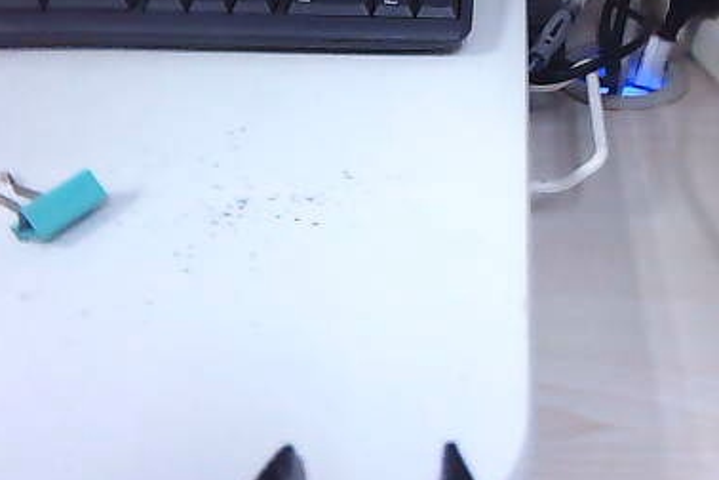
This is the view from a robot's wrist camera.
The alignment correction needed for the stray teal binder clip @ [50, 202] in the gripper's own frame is 124 mm to the left and 85 mm down.
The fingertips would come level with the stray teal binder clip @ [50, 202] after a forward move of 156 mm.
